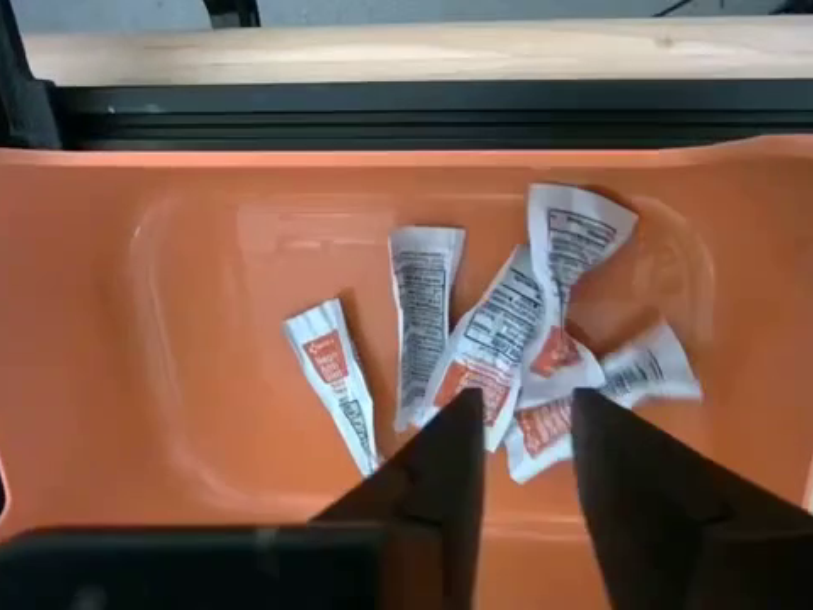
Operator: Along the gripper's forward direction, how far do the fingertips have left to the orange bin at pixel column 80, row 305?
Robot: about 1.9 in
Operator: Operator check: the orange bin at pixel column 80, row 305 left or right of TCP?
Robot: left
